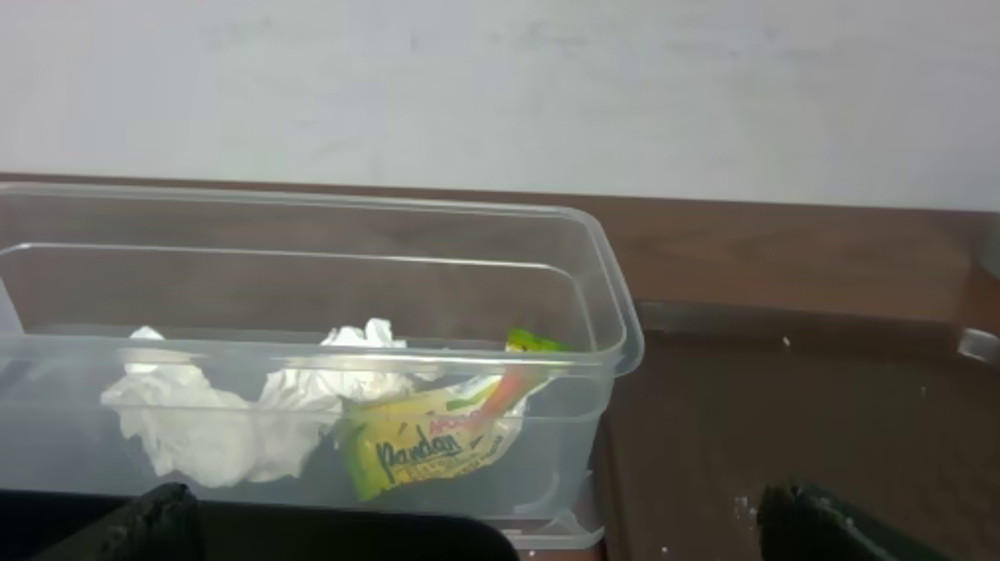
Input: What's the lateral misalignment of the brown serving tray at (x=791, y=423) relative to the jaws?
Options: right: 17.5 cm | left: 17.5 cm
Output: right: 17.5 cm
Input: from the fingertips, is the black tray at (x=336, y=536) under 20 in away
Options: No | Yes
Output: Yes
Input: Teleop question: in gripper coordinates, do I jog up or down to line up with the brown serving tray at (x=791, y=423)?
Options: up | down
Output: down
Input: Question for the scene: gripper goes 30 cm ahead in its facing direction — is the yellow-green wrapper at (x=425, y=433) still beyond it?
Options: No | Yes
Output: No
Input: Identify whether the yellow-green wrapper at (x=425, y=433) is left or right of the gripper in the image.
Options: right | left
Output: left
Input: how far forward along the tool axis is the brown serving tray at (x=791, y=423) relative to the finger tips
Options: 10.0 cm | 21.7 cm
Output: 21.7 cm
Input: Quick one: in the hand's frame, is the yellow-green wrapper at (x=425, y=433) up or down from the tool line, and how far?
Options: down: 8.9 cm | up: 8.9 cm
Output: down: 8.9 cm
